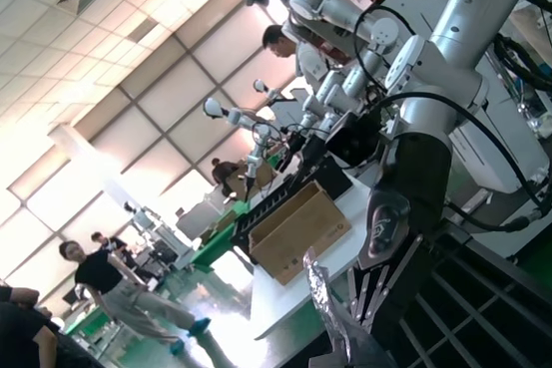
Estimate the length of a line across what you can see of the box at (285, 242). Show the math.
True span ≈ 30.0 cm
Edges: (260, 264), (332, 203)
Span in the image = √((332 - 260)² + (264 - 203)²) = 94 px
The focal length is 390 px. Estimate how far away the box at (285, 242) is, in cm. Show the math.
Distance = focal length × true span / span in the image = 390 × 30.0 / 94 = 124.5 cm
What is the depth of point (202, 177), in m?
6.790
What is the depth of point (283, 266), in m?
1.250
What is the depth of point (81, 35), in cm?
484.9
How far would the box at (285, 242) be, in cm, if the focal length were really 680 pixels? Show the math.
Distance = focal length × true span / span in the image = 680 × 30.0 / 94 = 217.0 cm
